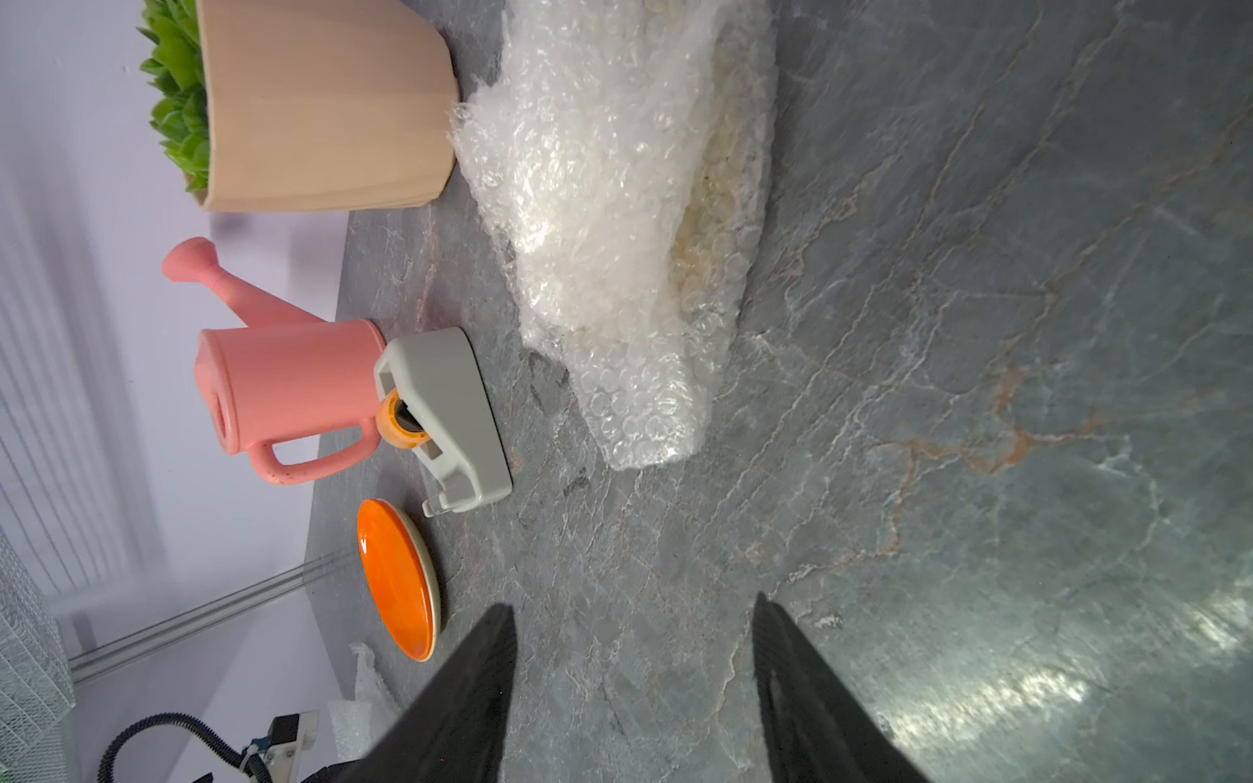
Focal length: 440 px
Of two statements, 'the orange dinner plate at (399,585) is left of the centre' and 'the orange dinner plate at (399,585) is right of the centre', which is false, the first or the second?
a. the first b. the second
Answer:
b
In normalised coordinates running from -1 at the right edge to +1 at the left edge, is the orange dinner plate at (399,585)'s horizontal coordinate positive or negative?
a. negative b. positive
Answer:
b
